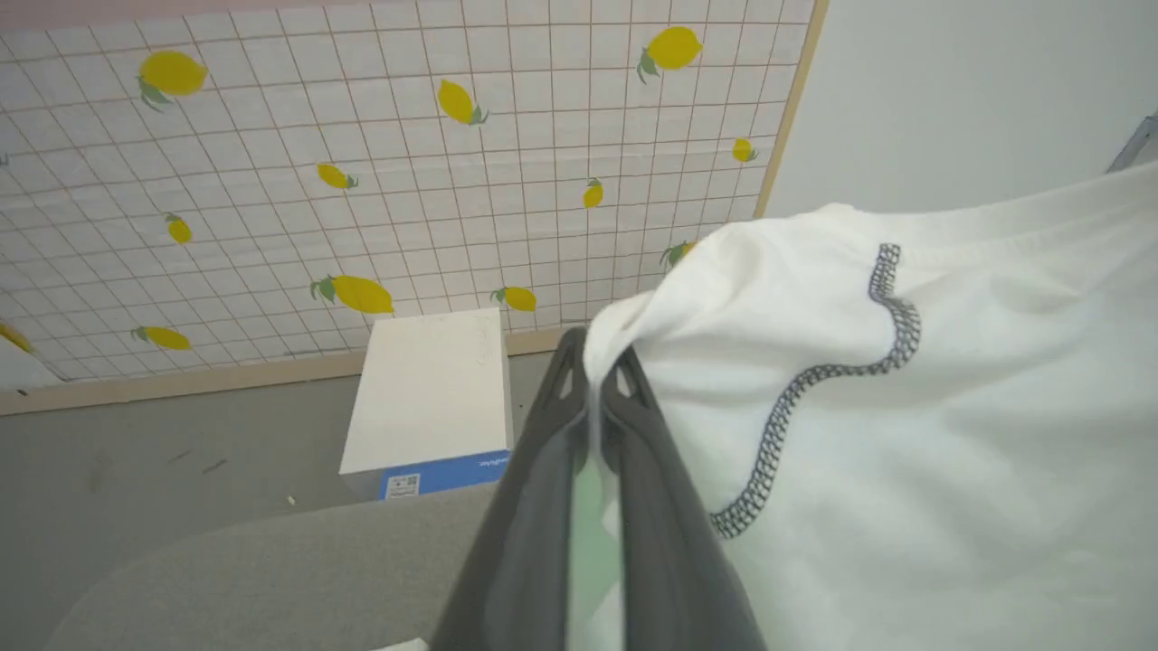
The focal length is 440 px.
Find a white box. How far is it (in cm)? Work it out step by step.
Position in the image: (435, 389)
Opposite edges: (352, 413), (509, 396)
Apparent size = √((509 - 352)² + (413 - 396)²) = 158 px
True size ≈ 23.4 cm
Depth = focal length · true size / apparent size = 440 · 23.4 / 158 = 65.2 cm
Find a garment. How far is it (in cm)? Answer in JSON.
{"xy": [906, 435], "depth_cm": 14.9}
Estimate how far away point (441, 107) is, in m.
0.56
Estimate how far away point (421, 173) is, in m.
0.62
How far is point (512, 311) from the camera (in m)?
0.82
